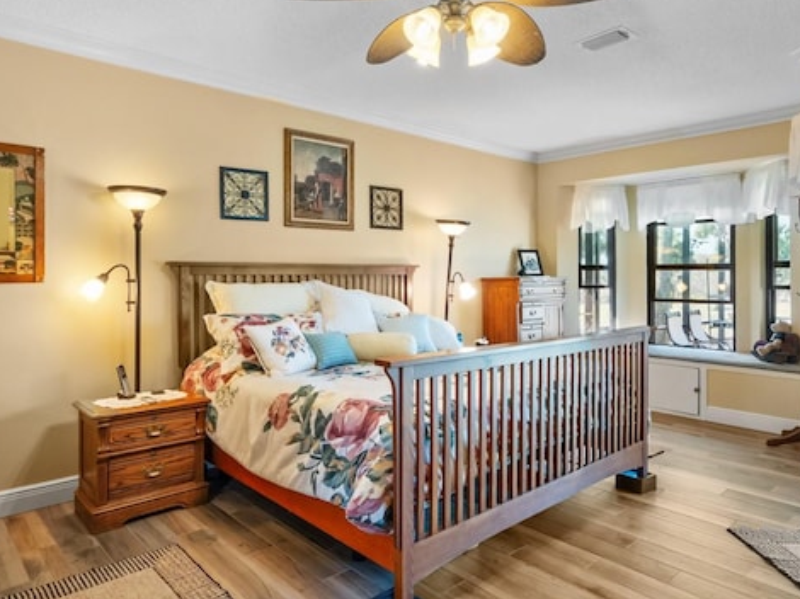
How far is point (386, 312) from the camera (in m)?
4.102
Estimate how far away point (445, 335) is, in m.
3.864
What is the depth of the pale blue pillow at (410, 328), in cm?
372.5
